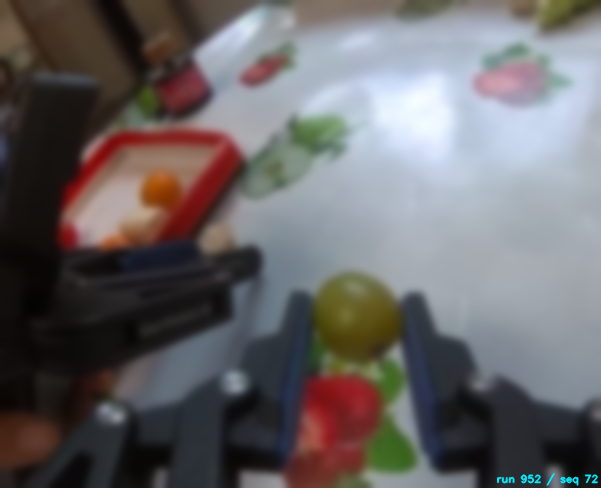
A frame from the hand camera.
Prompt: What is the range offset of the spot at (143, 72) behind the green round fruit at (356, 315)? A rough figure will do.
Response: about 1732 millimeters

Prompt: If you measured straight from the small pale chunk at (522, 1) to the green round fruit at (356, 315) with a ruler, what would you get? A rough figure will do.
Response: about 358 millimeters

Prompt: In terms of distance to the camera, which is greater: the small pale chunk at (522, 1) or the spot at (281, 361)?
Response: the small pale chunk at (522, 1)

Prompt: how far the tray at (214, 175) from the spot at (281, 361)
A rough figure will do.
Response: about 218 millimeters

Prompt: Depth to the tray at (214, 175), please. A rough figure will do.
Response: about 287 millimeters

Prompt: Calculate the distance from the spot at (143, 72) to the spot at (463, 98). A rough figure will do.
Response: about 1968 millimeters

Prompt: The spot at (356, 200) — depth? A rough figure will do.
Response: about 244 millimeters

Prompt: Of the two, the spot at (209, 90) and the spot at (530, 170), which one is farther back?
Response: the spot at (209, 90)

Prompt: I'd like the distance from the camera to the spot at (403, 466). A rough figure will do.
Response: about 146 millimeters

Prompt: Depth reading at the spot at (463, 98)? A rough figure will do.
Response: about 262 millimeters

